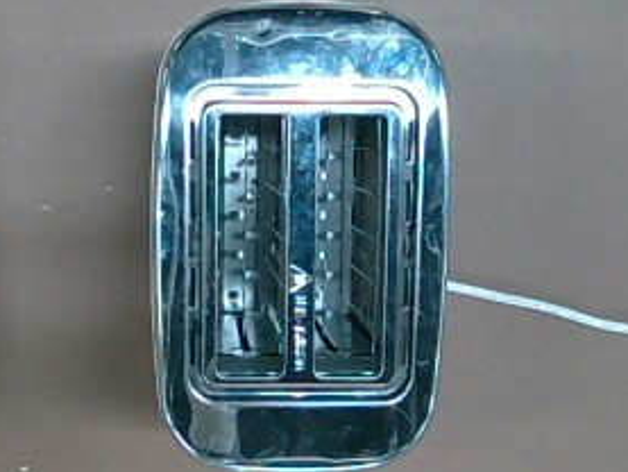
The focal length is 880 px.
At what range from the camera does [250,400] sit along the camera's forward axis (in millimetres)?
468

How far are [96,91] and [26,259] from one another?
132mm

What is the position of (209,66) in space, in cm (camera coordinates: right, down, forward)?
(-5.4, -8.6, 44.2)

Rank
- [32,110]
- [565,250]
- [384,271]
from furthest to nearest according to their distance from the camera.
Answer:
[565,250], [32,110], [384,271]

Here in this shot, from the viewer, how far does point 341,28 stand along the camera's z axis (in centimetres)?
45.1

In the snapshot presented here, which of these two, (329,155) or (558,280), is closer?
(329,155)

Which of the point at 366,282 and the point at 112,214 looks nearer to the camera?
the point at 366,282

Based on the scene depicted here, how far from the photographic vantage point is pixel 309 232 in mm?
461

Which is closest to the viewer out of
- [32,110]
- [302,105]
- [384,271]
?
[302,105]

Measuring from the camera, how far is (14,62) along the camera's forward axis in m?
0.599

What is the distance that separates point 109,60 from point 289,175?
0.727ft

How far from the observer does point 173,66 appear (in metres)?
0.443

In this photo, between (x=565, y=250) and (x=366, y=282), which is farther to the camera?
(x=565, y=250)

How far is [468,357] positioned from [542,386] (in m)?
0.062

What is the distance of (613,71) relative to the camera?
2.160ft

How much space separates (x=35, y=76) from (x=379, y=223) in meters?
0.282

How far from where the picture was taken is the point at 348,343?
1.732ft

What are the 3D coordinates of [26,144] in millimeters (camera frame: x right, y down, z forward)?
(-206, -66, 607)

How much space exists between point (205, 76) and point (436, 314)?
0.176 meters

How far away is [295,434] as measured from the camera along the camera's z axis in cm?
47.4

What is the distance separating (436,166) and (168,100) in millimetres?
143

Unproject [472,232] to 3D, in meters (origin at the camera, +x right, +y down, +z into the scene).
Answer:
(0.114, -0.003, 0.660)

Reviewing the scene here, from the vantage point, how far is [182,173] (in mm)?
450
